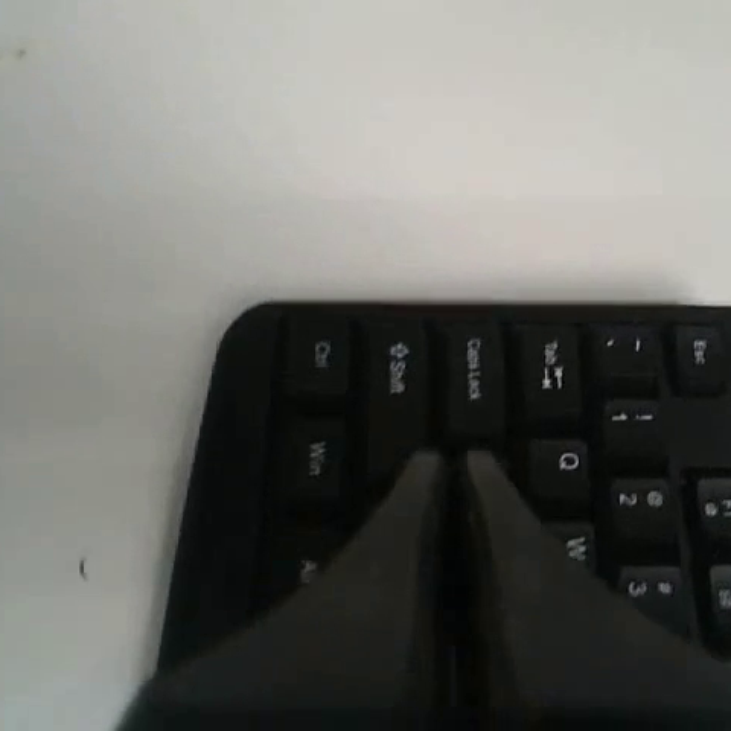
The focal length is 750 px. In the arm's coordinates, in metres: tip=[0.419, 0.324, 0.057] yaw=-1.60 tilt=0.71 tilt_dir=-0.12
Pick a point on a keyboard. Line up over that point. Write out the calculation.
Keyboard: pixel (628, 418)
Spot straight below the gripper: (419, 566)
Gap right in the image ≈ 0.048 m
Gap up in the image ≈ 0.034 m
Image right, in the arm's axes = (cos(yaw), sin(yaw)) = (cos(-1.60), sin(-1.60)) = (-0.029, -1.000)
Image up, in the arm's axes = (-sin(yaw), cos(yaw)) = (1.000, -0.029)
Move = gap right × image right + gap up × image up = 0.048 × (-0.029, -1.000) + 0.034 × (1.000, -0.029) = (0.033, -0.049) m
Goal = tip + move = (0.419, 0.324) + (0.033, -0.049) = (0.452, 0.275) m
Distance to move = √(0.033² + (-0.049)²) = 0.059 m
Lined up before the move (within 0.02 m)? 0.059 ≥ 0.02, so no
